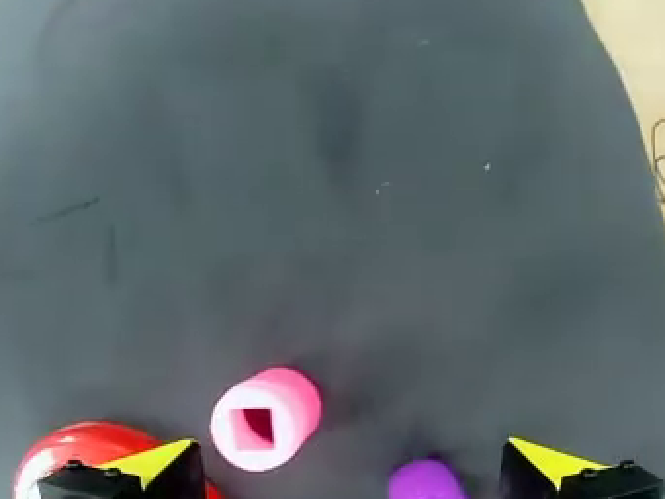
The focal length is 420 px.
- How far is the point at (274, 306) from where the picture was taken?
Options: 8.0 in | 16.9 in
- 8.0 in
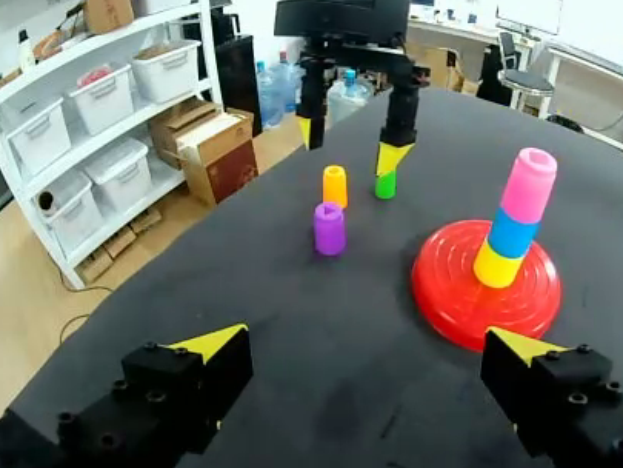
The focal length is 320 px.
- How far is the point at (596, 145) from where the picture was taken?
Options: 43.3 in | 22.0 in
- 22.0 in
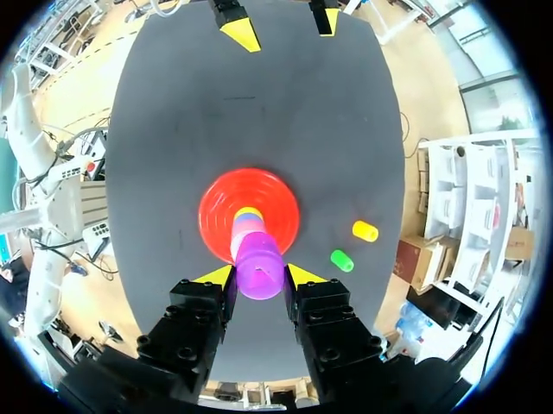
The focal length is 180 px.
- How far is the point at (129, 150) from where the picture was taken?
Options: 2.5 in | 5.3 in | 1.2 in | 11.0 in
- 11.0 in
